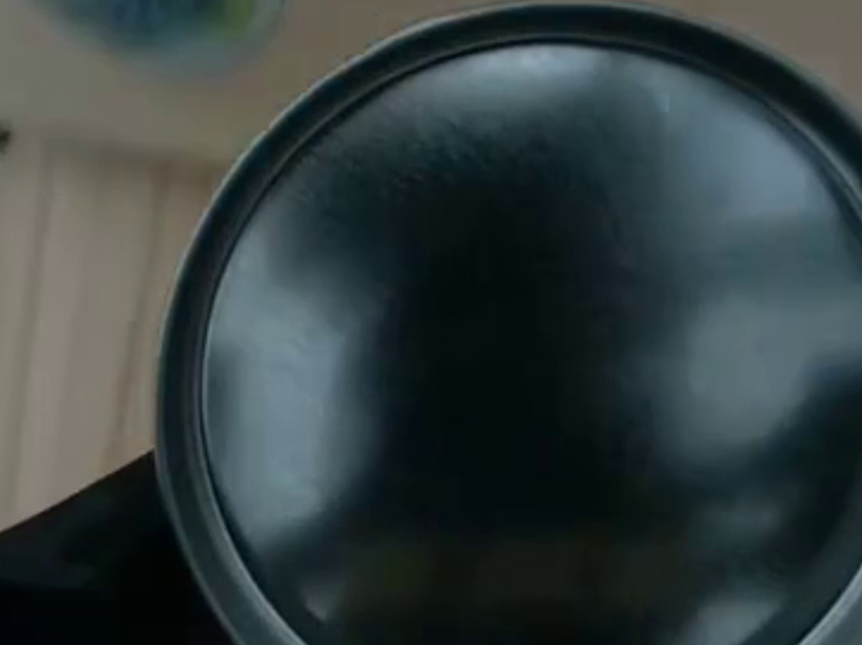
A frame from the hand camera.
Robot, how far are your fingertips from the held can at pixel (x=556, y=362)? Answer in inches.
About 1.6 inches.

